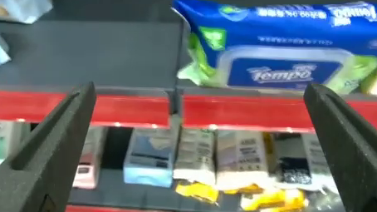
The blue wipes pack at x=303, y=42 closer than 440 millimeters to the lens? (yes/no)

Yes.

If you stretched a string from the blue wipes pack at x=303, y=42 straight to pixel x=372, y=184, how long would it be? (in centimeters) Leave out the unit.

15.8

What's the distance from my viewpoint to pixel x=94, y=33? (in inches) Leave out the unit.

14.6

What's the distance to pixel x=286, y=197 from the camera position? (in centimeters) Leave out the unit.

57.2

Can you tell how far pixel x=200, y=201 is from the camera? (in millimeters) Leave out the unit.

623

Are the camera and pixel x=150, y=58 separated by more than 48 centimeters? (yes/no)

No.

